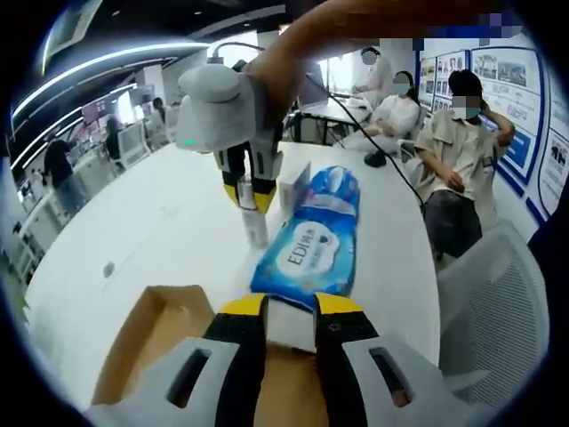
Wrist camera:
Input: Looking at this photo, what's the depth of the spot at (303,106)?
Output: Roughly 70.4 centimetres
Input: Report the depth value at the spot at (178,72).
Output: Roughly 369.6 centimetres
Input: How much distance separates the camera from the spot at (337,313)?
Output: Roughly 8.0 centimetres
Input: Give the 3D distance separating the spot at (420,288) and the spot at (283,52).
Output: Roughly 35.0 centimetres
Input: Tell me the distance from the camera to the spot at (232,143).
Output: Roughly 13.7 centimetres
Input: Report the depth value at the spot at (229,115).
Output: Roughly 11.9 centimetres
